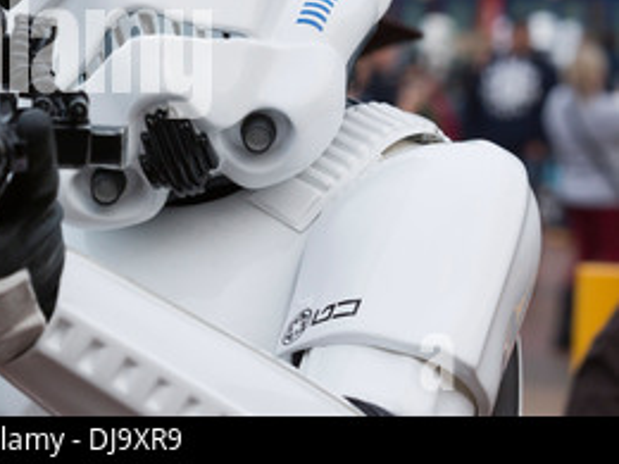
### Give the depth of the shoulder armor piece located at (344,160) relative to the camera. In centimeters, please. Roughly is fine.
Around 189 centimeters.

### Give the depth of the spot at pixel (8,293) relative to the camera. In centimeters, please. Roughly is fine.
Around 149 centimeters.

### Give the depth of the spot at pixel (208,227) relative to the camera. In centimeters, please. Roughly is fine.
Around 191 centimeters.

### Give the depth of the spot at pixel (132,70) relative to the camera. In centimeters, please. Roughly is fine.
Around 176 centimeters.

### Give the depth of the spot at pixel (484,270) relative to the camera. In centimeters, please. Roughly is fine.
Around 175 centimeters.

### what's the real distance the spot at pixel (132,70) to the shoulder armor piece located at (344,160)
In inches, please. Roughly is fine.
approx 8 inches

